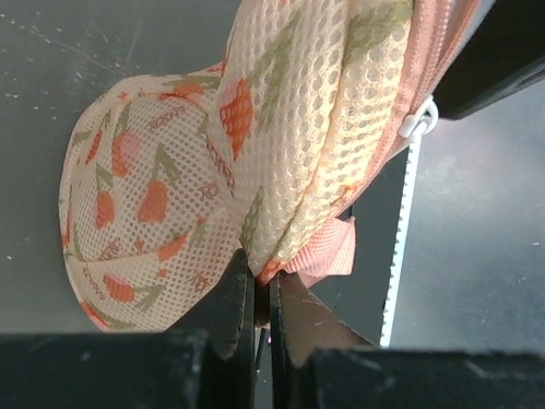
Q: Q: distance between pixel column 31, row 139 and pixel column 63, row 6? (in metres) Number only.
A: 0.10
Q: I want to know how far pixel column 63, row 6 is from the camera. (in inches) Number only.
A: 12
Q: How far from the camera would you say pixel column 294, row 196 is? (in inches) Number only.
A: 4
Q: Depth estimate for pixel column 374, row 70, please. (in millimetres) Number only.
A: 84
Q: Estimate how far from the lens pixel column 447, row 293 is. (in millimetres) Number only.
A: 430
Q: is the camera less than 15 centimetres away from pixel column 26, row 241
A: no
